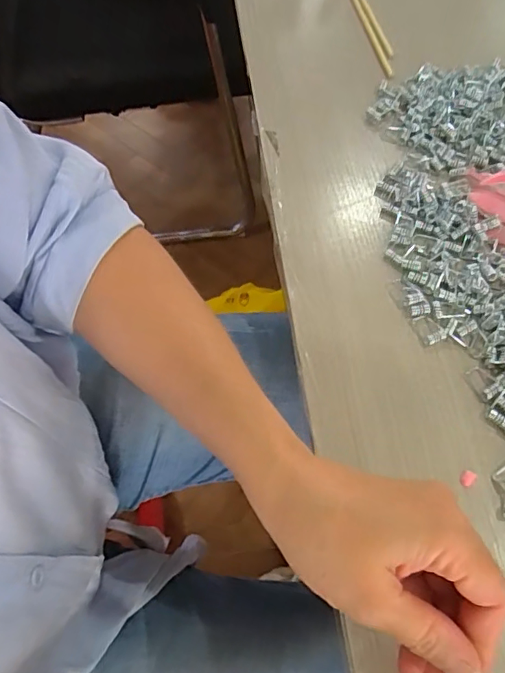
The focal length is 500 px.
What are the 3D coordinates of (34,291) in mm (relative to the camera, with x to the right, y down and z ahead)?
(-118, -25, 286)

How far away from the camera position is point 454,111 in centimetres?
40.4

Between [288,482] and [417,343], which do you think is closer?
[288,482]

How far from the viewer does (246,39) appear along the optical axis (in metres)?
0.487

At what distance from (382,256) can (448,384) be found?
0.339ft

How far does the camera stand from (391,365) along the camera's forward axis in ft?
1.050

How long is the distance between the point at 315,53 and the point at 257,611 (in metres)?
0.531

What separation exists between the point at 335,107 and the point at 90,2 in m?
0.750

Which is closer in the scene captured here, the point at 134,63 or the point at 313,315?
the point at 313,315

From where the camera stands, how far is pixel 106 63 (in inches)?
38.10

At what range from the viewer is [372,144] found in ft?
1.322

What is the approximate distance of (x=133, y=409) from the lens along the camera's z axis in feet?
1.293

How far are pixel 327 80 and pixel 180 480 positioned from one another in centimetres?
37.6

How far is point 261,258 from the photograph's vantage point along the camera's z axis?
1207mm

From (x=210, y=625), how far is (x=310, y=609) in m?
0.106

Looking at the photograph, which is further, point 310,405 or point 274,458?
point 310,405

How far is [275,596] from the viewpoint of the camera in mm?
506

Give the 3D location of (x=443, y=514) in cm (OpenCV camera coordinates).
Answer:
(7.9, 7.3, 20.1)

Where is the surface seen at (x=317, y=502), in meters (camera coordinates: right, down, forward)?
(0.028, 0.070, 0.209)

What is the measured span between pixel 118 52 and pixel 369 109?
730mm

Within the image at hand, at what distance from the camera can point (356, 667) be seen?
0.821 ft

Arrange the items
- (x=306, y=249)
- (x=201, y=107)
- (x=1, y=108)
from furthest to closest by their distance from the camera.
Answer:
(x=201, y=107), (x=306, y=249), (x=1, y=108)

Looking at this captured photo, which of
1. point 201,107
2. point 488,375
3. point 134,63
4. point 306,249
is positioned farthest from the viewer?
point 201,107
